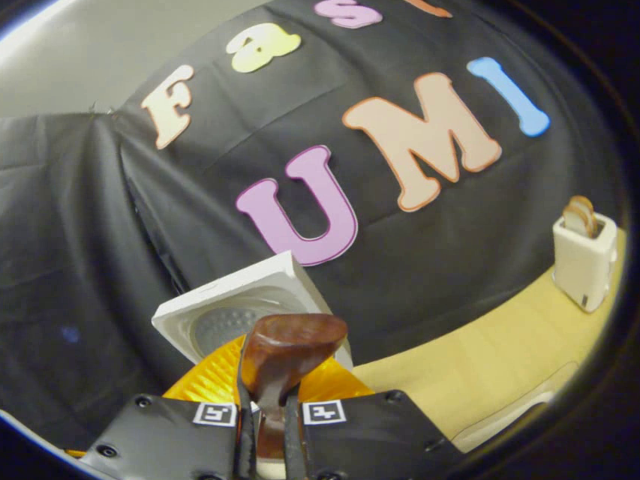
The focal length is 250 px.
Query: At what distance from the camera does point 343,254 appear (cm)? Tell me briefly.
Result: Point 343,254 sits 59.9 cm from the camera.
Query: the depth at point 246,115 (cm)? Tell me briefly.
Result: The distance between the lens and point 246,115 is 56.4 cm.
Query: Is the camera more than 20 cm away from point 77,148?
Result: Yes.
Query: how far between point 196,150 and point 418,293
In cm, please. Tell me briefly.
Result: The segment joining point 196,150 and point 418,293 has a length of 79.3 cm.
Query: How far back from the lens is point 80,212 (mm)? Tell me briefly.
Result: From the viewpoint of this photo, point 80,212 is 421 mm away.
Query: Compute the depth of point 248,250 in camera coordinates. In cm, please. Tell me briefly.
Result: The range from the camera to point 248,250 is 64.3 cm.
